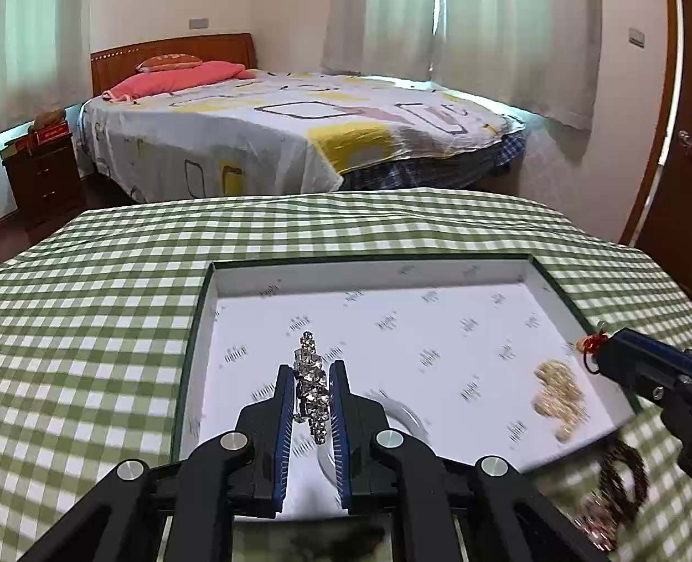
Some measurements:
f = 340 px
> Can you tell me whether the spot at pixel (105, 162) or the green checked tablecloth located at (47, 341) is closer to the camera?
green checked tablecloth located at (47, 341)
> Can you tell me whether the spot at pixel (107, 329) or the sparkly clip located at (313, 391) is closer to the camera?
sparkly clip located at (313, 391)
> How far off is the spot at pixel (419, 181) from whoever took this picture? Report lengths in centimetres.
83.7
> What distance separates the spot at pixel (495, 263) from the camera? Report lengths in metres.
0.332
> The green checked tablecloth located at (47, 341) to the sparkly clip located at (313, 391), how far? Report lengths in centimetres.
28.6
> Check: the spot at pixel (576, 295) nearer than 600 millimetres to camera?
yes
